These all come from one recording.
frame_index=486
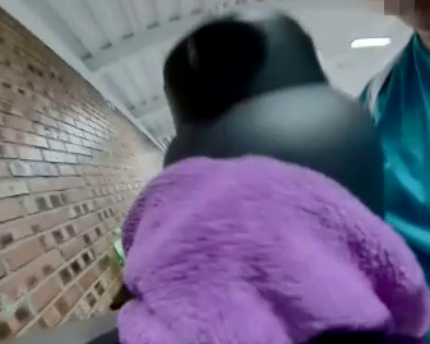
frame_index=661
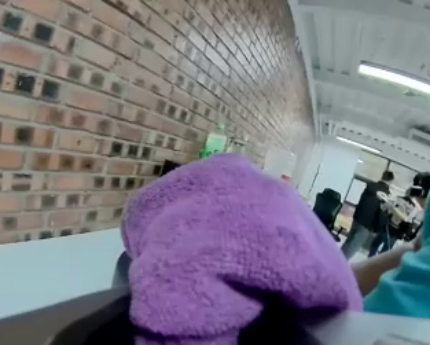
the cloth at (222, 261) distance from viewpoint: 6.6 cm.
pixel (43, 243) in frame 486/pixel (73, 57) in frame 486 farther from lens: Pixel (73, 57) in frame 486.
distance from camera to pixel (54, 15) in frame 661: 31.7 cm.
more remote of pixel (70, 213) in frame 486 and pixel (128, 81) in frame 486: Pixel (128, 81) in frame 486.
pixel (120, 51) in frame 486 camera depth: 169.8 cm.
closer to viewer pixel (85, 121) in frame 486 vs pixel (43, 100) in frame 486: Pixel (43, 100) in frame 486.
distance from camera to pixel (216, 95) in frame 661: 98.4 cm.
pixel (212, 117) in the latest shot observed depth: 101.6 cm.
